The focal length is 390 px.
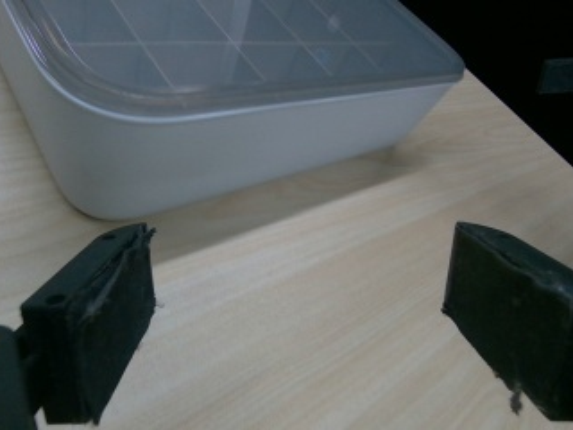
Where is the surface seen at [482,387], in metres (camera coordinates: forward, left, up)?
(0.242, -0.120, -0.106)

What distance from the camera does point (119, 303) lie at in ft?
0.252

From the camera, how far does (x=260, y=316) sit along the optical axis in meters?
0.206

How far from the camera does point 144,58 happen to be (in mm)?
200

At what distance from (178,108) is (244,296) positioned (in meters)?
0.104

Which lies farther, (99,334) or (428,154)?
(428,154)

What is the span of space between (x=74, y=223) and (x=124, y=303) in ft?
0.446

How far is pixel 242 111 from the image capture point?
181 millimetres

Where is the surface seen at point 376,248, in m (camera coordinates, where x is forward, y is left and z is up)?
(0.276, -0.063, -0.023)

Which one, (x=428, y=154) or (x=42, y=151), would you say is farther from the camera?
(x=428, y=154)

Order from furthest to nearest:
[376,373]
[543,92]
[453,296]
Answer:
1. [543,92]
2. [376,373]
3. [453,296]

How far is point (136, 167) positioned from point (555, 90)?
31.0 cm

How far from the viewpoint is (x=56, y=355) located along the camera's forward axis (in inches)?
2.44

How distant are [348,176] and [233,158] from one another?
0.129 metres

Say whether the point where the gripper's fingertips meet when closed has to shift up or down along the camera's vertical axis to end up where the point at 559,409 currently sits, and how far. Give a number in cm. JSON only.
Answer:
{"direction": "down", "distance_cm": 2.6}

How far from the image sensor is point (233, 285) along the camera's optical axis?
0.689 feet

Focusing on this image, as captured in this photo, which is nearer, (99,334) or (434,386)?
(99,334)

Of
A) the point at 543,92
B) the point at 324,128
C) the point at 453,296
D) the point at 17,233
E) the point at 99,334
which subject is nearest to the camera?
the point at 99,334

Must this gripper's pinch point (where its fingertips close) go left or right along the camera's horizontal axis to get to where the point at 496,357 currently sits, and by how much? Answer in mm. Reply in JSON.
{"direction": "right", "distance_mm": 38}

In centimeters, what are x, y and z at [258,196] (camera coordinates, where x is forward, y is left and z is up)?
(25.8, 1.9, 1.2)

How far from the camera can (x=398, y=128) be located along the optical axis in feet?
1.040

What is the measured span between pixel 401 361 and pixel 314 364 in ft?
0.192

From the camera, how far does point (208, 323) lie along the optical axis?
19.1 centimetres

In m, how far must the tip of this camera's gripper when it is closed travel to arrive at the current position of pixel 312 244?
0.140

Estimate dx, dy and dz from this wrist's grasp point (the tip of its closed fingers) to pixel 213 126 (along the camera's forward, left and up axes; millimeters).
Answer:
(61, 38, 48)

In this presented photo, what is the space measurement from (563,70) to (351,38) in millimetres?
157

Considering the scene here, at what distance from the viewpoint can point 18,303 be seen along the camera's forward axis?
0.524 feet
